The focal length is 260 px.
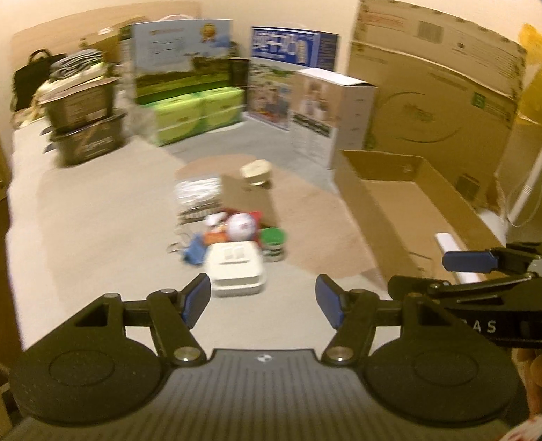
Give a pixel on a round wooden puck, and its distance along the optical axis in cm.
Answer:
(256,172), 42.6 cm

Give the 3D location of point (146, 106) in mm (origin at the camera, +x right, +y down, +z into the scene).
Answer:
(-280, -258, 501)

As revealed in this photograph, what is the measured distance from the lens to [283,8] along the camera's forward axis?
106.9 cm

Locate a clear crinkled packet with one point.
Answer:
(196, 191)

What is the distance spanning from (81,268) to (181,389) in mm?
329

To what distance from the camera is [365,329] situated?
2.82 inches

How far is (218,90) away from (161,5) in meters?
1.316

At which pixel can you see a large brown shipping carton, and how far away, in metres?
[431,98], 0.412 metres

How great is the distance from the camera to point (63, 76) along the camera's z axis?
70.6 cm

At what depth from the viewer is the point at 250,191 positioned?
0.400 metres

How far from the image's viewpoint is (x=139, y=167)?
47.1 centimetres

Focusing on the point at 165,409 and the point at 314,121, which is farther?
the point at 314,121

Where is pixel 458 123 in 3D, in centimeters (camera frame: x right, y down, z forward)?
(37.8, -19.0, 39.6)

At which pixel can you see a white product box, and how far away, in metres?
(332, 112), 0.454 metres

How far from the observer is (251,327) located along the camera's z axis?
25.6cm

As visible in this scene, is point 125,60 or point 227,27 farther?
point 227,27

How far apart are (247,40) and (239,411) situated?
1.718 m

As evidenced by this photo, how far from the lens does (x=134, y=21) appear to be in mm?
1007

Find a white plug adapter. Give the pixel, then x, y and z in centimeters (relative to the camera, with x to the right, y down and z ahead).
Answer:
[236, 270], at (-3.7, 5.4, 27.7)

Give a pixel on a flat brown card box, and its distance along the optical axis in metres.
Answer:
[249,200], 0.377 metres

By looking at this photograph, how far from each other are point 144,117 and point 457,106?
67.7cm

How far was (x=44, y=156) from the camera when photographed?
49.6cm

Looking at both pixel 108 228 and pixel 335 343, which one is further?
pixel 108 228
